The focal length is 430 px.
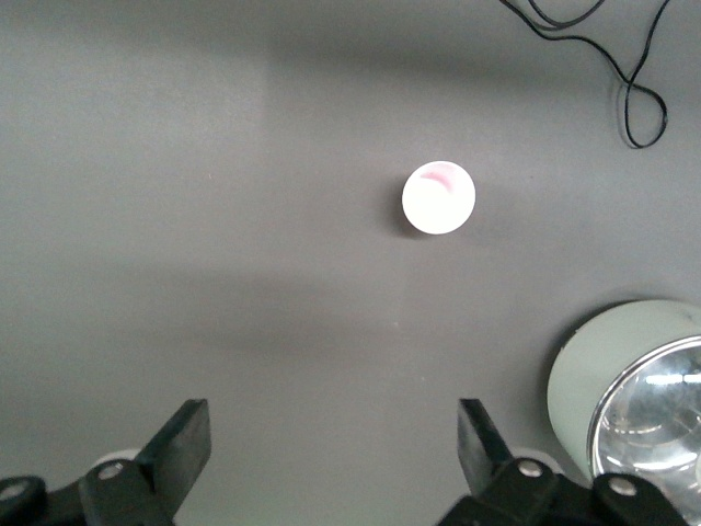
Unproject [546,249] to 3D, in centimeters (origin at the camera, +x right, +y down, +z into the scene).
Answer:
(24.1, -1.9, 52.9)

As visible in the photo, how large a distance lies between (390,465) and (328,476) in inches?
3.61

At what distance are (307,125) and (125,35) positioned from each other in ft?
0.81

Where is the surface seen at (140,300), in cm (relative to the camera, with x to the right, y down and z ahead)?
(-28.8, 4.9, 57.2)

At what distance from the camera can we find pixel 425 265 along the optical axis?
54.1 centimetres

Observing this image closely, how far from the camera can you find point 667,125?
1.619 ft

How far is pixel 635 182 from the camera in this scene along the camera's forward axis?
507 millimetres

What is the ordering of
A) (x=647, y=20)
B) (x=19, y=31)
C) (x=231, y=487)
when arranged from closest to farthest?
(x=647, y=20), (x=19, y=31), (x=231, y=487)

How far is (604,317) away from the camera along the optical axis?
520 mm

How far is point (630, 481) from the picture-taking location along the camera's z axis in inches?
3.82

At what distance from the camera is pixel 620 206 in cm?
51.4

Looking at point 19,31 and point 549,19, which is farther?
point 19,31

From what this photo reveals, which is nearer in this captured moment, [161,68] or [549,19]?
[549,19]

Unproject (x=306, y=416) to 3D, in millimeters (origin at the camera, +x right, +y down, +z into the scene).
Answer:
(-66, 212, 590)

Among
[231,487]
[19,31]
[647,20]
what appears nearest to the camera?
[647,20]

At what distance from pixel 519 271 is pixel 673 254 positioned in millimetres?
188

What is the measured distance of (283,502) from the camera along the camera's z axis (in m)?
0.62

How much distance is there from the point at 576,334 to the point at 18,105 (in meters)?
0.77

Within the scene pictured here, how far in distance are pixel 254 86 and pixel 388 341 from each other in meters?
0.36

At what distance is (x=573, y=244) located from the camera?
1.726ft

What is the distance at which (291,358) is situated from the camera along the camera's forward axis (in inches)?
22.63

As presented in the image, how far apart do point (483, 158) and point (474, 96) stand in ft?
0.24

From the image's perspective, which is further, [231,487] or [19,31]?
[231,487]
